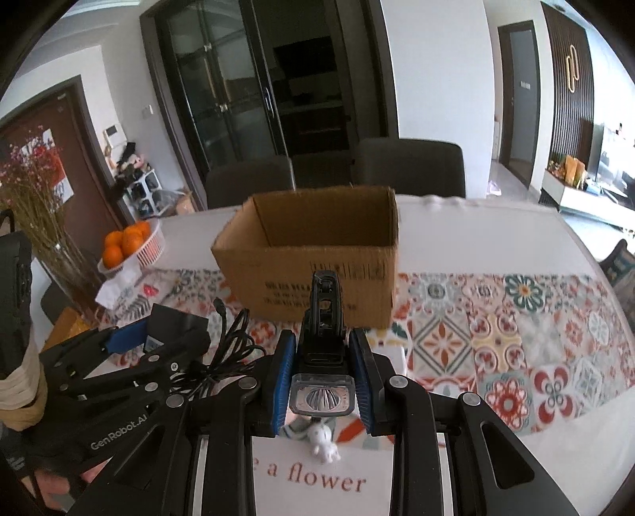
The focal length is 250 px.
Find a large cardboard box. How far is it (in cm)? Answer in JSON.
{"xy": [270, 249], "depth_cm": 26.8}
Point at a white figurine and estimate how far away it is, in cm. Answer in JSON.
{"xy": [318, 432], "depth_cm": 22.9}
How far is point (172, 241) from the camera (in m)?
0.666
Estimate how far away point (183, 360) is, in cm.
11.7
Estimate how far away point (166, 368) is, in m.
0.104
